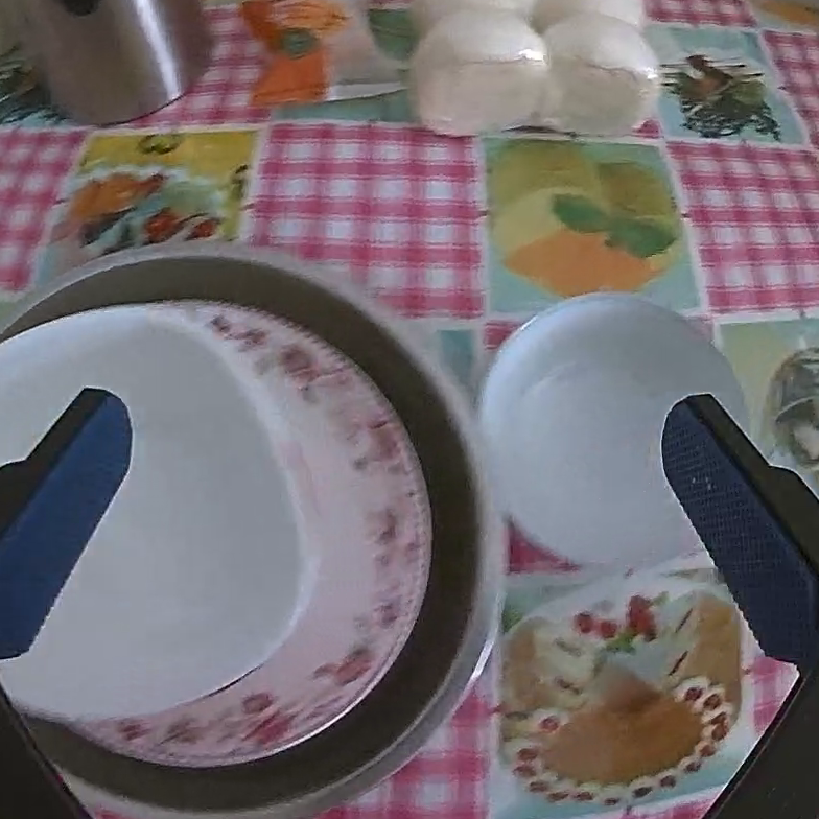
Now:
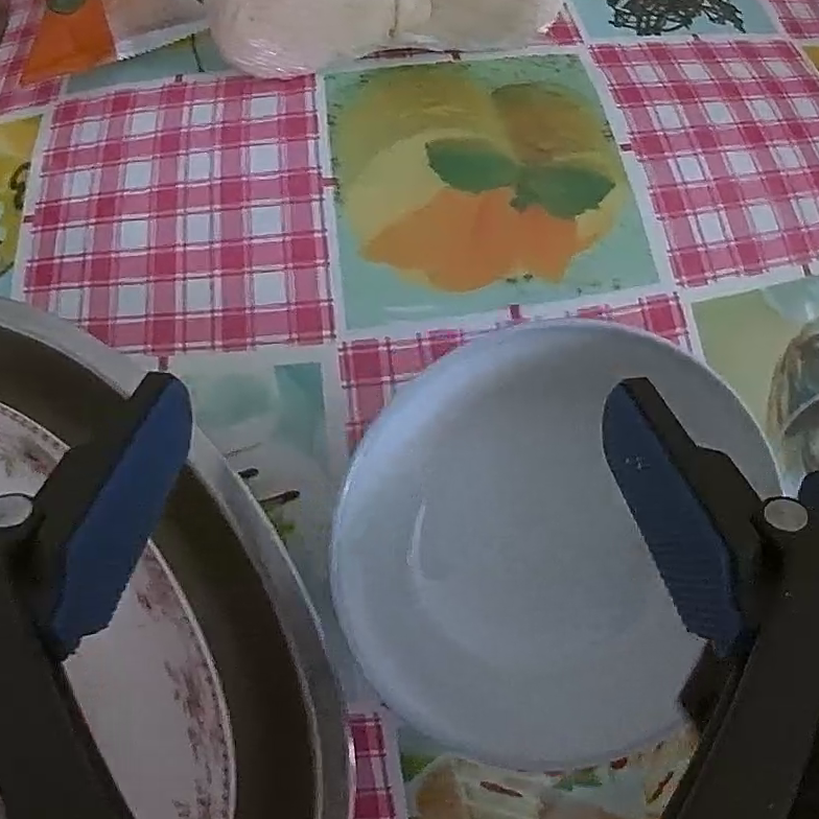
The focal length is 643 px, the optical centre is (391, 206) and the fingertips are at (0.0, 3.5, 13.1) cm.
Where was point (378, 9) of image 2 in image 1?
[529, 98]
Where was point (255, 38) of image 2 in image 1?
[446, 106]
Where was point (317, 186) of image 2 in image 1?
[475, 214]
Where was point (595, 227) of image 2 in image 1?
[660, 265]
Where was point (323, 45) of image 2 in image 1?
[487, 117]
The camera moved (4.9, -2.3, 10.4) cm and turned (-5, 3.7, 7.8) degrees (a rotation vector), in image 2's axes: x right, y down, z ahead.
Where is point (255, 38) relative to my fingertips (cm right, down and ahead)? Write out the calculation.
Same point in image 1: (446, 106)
Lens distortion: small
With the camera's turn undone = (446, 106) rotated by (5, -3.7, -7.8) degrees = (387, 44)
Shift in x = 387 - 255 = 132 px
Pixels from centre = 387 - 391 = -4 px
Depth = (focal length × move right - pixels from centre × move ahead) / shift = (643 × 4.9 - (-4) × 10.4) / 132 = (3150.7 - (-41.6)) / 132 = 3192.3 / 132 = 24.2 cm
Right of the camera ≈ -5.3 cm
Down from the camera ≈ -6.6 cm
From the fingertips = (right, down, depth) - fingertips = (-5.3, -6.6, 24.2) - (0.0, 3.5, 13.1) = (-5.3, -10.1, 11.1) cm
Would the fingertips close on that exact spot? no
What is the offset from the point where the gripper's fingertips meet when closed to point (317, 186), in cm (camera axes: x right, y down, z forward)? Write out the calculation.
Same point in image 1: (475, 214)
Lens distortion: small
With the camera's turn undone = (475, 214) rotated by (5, -3.7, -7.8) degrees = (430, 149)
Shift in x = 430 - 317 = 113 px
Pixels from centre = 430 - 391 = 39 px
Depth = (focal length × move right - pixels from centre × move ahead) / shift = (643 × 4.9 - 39 × 10.4) / 113 = (3150.7 - 405.6) / 113 = 2745.1 / 113 = 24.3 cm
Right of the camera = (x - centre x) × depth / focal length = (317 - 391) × 24.3 / 643 = -2.8 cm
Down from the camera = (y - centre y) × depth / focal length = (186 - 206) × 24.3 / 643 = -0.8 cm
From the fingertips = (right, down, depth) - fingertips = (-2.8, -0.8, 24.3) - (0.0, 3.5, 13.1) = (-2.8, -4.3, 11.2) cm
Would the fingertips close on that exact spot? no
